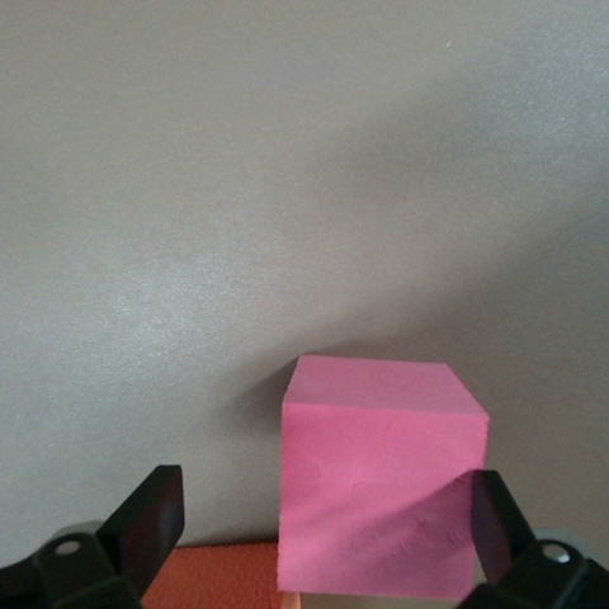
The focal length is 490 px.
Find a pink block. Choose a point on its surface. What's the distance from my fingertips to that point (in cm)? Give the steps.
Where the fingertips would meet: at (328, 495), depth ≈ 16.4 cm
Pink block: at (385, 438), depth ≈ 14.2 cm
Forward = object depth − fingertip depth = 14.2 − 16.4 = -2.2 cm
Right of the fingertips ≈ 1.8 cm
Down from the fingertips ≈ -2.5 cm
Total distance = √(forward² + right² + down²) = √((-2.2)² + 1.8² + (-2.5)²) = 3.8 cm
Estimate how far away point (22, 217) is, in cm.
19.0
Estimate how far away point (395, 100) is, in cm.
18.5
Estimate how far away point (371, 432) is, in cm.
14.2
